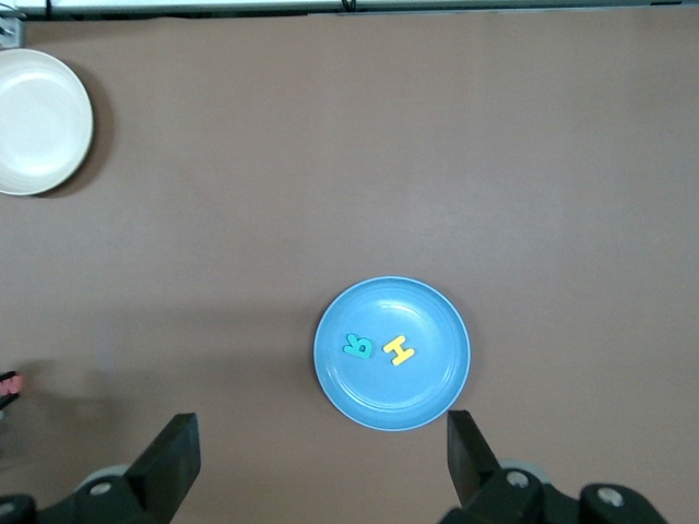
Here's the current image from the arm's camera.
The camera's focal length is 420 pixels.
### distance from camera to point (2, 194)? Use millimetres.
About 594 mm from the camera.

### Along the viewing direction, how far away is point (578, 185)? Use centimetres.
54.3 cm from the camera.

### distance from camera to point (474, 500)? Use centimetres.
Approximately 9.8 cm.

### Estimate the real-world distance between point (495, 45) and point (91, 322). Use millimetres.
I'd say 666 mm.

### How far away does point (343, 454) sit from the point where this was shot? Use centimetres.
That's 56.2 cm.

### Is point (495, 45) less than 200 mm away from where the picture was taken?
no

